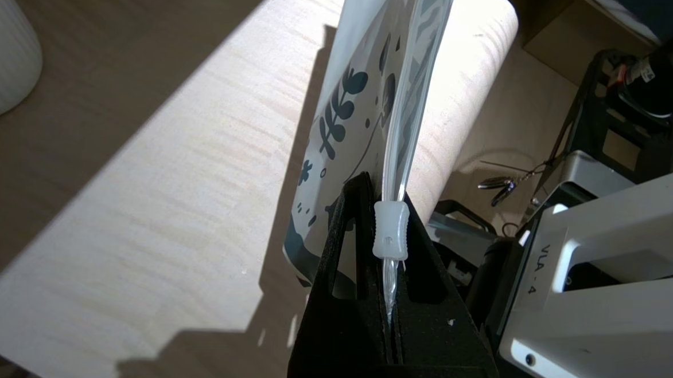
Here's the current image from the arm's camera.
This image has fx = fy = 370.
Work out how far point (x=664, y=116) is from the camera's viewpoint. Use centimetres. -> 50.7 centimetres
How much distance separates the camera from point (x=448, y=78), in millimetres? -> 329 millimetres
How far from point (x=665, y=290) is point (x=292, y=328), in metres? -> 0.259 metres
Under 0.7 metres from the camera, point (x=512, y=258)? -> yes
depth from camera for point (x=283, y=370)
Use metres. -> 0.220 metres
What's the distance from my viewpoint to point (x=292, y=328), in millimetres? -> 229 millimetres
